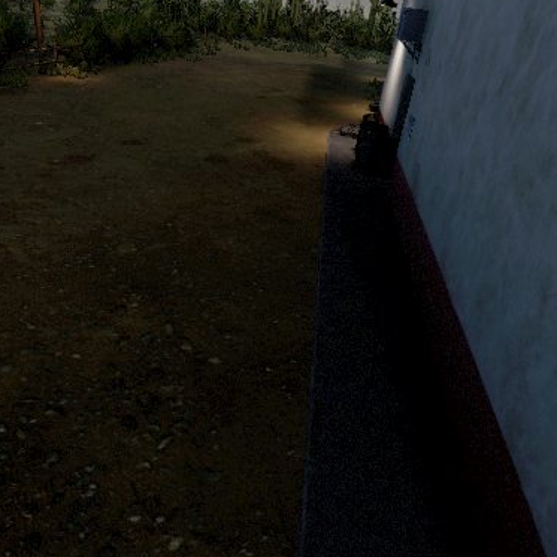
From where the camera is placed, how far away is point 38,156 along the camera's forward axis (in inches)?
362

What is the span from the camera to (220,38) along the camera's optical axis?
3220 centimetres

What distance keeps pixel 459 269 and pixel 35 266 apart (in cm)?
500

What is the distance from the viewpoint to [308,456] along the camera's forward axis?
406 centimetres

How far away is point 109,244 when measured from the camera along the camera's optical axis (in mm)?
6626

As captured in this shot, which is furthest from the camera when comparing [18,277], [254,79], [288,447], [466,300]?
[254,79]

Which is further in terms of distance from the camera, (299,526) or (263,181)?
(263,181)

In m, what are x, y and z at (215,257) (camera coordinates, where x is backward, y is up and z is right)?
(-6.77, 0.30, -0.89)

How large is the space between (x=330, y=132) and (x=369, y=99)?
21.1 ft

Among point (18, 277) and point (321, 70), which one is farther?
point (321, 70)

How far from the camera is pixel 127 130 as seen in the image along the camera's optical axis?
11.3 m

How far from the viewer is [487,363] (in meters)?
3.91

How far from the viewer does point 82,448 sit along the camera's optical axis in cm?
389

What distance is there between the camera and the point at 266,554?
3.36m

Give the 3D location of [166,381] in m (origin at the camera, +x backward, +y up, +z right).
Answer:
(-4.61, -0.98, -1.07)

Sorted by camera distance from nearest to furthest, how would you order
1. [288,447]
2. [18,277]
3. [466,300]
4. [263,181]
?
[288,447]
[466,300]
[18,277]
[263,181]

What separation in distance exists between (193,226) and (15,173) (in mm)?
3532

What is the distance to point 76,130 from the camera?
10.8 metres

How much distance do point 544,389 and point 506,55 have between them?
3.26 meters

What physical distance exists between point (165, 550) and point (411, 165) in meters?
6.76

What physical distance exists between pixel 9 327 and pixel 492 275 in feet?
15.5

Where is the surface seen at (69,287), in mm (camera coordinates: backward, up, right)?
(-5664, -99, -2476)

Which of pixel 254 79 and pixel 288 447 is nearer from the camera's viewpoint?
pixel 288 447
